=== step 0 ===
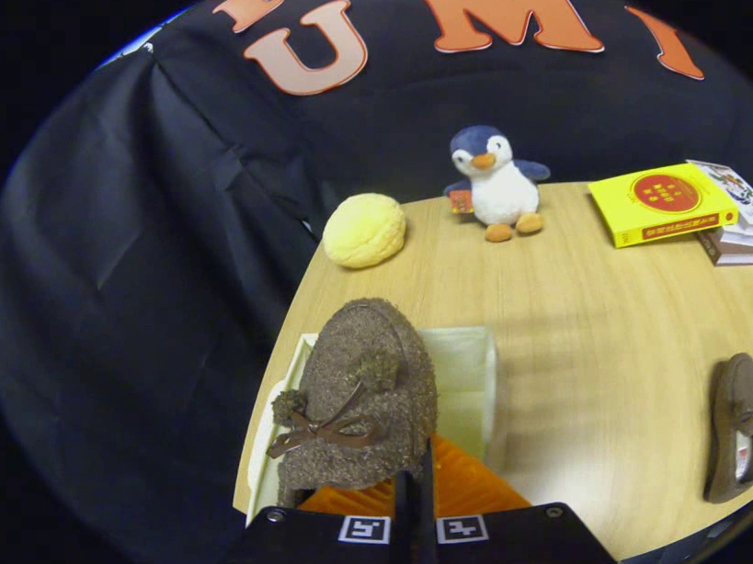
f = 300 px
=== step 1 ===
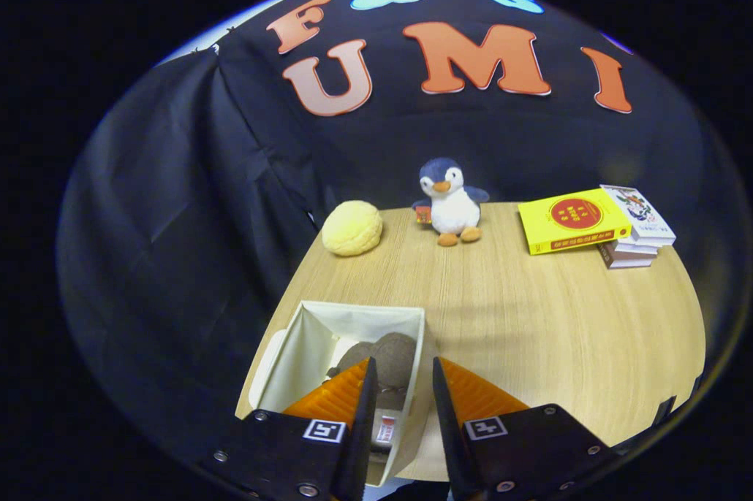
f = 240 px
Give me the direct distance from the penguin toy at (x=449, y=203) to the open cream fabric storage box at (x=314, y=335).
40.9 centimetres.
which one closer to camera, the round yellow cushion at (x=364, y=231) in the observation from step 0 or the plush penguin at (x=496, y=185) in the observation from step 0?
The plush penguin.
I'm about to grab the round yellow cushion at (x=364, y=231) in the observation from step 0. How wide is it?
14.7 centimetres.
